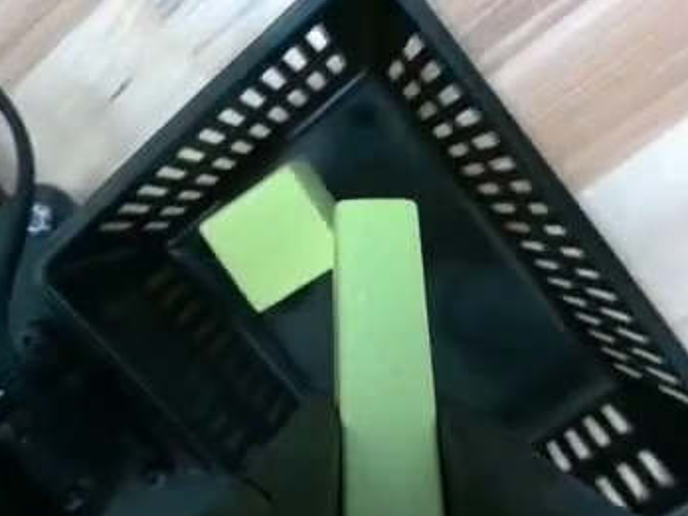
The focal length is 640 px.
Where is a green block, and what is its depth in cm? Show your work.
Pixel: (267, 232)
Edge pixels: (227, 270), (331, 201)
Size in pixels = sqrt((331 - 227)**2 + (270 - 201)**2) = 125 px
True size ~ 3.6 cm
Distance = focal length * true size / size in pixels = 640 * 3.6 / 125 = 18.4 cm
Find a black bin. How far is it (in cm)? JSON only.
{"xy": [356, 93], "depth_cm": 19.0}
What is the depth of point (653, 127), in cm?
18.7
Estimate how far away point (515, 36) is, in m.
0.182
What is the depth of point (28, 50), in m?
0.191
